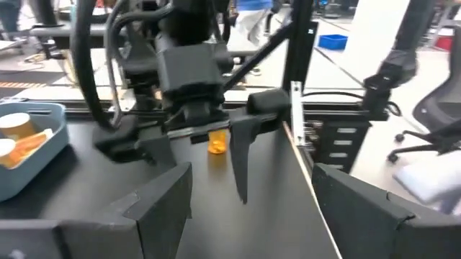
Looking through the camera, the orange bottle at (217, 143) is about 47.0 cm away.
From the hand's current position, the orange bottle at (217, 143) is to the left.
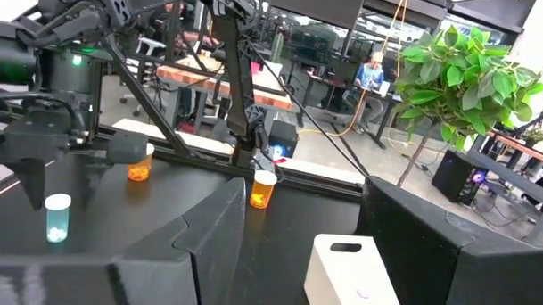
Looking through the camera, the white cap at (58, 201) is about 37.9 cm away.
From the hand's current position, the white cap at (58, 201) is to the left.
